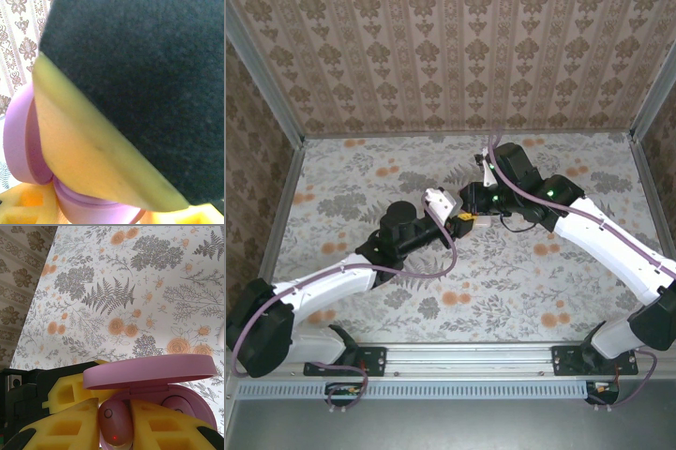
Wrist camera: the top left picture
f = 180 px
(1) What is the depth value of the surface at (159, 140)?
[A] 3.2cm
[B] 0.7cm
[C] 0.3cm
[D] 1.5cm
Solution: [A]
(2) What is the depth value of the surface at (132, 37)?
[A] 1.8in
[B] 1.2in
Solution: [B]
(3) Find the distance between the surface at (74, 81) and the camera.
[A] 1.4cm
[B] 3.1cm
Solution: [B]
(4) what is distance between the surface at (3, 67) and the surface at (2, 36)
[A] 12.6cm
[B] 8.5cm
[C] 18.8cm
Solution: [B]
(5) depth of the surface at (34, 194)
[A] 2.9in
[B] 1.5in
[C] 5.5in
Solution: [A]
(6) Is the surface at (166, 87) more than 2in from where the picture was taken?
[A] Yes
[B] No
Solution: [B]
